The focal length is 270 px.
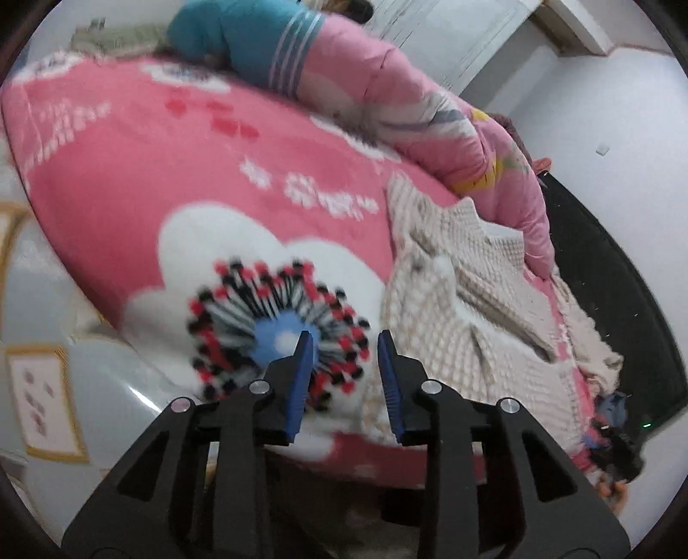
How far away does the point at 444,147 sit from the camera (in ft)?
2.041

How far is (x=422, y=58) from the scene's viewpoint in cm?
158.1

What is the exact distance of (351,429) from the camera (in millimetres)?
168

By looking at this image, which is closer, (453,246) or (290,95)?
(453,246)

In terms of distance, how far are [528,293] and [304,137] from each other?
0.505m

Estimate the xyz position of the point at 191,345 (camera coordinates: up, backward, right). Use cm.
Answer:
(-4.4, -13.9, -9.6)

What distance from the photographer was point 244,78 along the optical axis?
496mm

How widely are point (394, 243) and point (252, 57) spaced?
21.88 inches

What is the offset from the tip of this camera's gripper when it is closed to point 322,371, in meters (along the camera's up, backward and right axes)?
(-0.029, -0.036, -0.015)

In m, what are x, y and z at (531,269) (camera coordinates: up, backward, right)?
(0.017, -0.773, 0.656)

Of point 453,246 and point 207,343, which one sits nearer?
point 207,343

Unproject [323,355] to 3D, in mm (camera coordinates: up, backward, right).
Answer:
(-54, -171, -15)

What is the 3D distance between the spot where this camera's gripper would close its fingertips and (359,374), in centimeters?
6.2

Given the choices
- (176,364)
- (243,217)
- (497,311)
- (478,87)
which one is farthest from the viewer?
(478,87)

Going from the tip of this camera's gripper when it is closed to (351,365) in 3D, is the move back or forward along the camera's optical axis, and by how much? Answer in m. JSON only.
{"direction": "forward", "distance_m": 0.049}

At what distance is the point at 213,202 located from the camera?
0.197m

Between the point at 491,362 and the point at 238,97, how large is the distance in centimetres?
58.8

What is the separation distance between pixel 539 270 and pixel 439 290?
2.539 feet

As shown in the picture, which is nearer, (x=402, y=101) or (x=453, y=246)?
(x=453, y=246)

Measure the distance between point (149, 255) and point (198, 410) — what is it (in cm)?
12.4

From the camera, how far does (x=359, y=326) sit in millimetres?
201

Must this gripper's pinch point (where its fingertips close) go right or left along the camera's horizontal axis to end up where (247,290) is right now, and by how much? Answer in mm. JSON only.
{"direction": "left", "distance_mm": 65}

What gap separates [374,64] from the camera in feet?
1.520

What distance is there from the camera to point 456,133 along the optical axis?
595mm

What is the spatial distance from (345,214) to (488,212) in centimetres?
64.5

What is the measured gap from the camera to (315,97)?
53.5 cm

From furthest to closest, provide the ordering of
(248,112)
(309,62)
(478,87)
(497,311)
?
(478,87) → (309,62) → (248,112) → (497,311)
